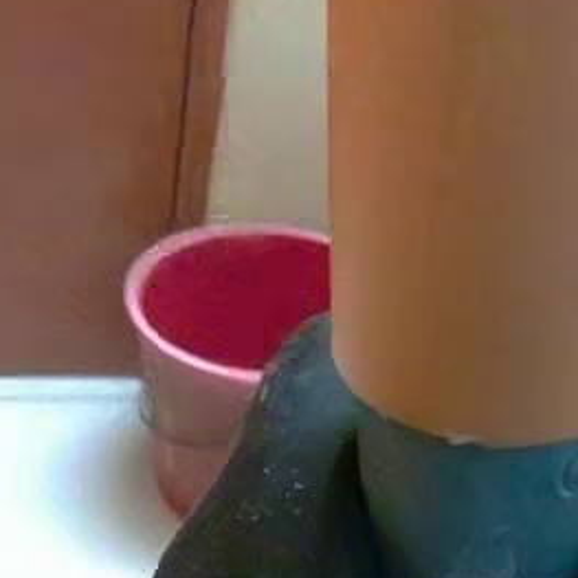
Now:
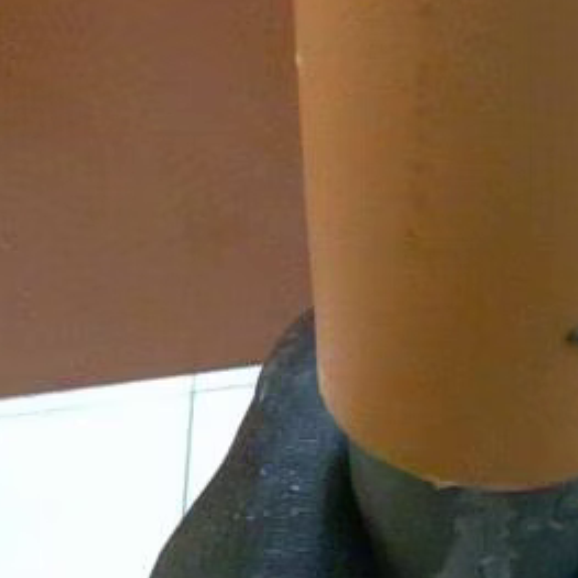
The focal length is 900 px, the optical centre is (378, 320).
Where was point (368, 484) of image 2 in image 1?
on the gripper
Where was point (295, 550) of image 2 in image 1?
on the gripper
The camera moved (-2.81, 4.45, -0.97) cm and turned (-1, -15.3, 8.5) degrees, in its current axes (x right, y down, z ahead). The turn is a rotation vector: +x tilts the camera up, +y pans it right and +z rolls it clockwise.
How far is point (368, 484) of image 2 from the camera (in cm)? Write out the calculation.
In image 1: it moves with the camera, so can't triangulate
Estimated depth: about 6.6 cm
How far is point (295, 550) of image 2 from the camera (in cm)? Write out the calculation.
In image 1: it moves with the camera, so can't triangulate
Estimated depth: about 6.2 cm
